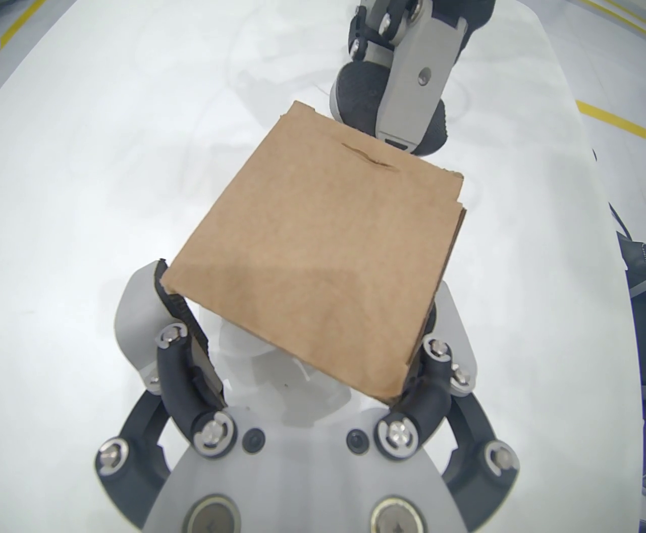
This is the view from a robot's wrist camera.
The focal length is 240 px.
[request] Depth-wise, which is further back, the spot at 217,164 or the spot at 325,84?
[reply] the spot at 325,84
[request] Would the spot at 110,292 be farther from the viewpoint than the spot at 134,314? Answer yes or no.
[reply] yes
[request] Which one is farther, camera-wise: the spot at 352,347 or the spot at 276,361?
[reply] the spot at 276,361
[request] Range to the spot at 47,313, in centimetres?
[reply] 13.6 centimeters
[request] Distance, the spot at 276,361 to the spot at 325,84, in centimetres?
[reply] 23.5 centimeters
